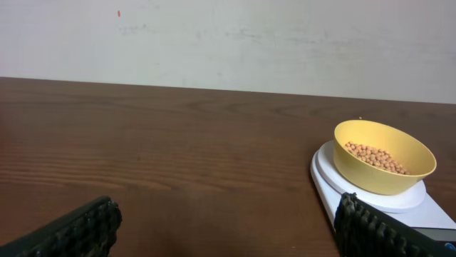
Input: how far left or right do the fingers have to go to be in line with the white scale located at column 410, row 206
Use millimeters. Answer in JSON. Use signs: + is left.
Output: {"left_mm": -217}
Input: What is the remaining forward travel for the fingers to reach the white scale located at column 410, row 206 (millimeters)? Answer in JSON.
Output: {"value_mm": 134}
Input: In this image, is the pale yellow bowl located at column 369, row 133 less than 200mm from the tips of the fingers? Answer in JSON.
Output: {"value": false}
